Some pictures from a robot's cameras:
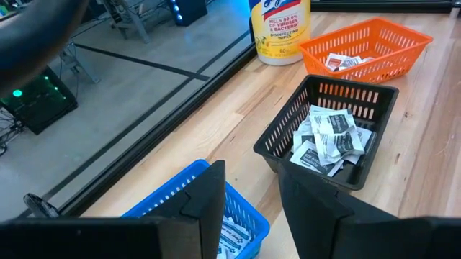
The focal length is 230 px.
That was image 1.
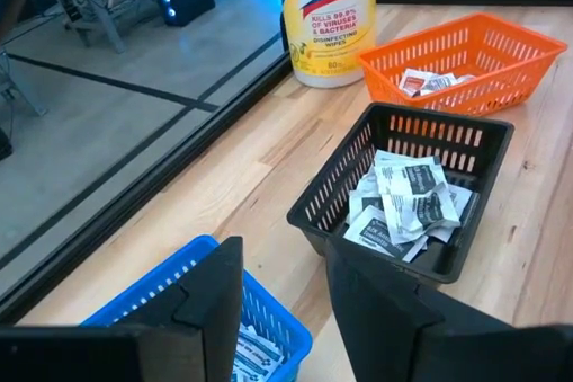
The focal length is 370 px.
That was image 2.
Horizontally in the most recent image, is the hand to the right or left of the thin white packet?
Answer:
left
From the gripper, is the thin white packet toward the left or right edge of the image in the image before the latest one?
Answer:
right
